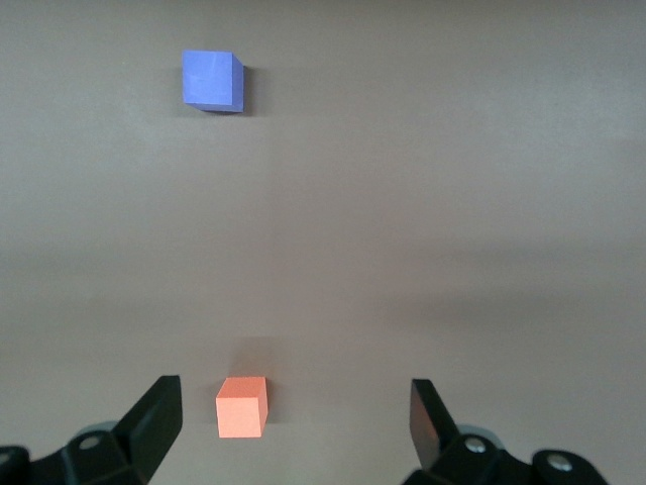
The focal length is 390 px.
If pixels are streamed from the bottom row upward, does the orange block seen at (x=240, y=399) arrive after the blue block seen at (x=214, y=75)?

no

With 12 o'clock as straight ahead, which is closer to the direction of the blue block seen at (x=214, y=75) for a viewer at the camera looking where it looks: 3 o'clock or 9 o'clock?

9 o'clock

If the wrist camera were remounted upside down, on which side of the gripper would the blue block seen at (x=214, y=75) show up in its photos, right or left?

right

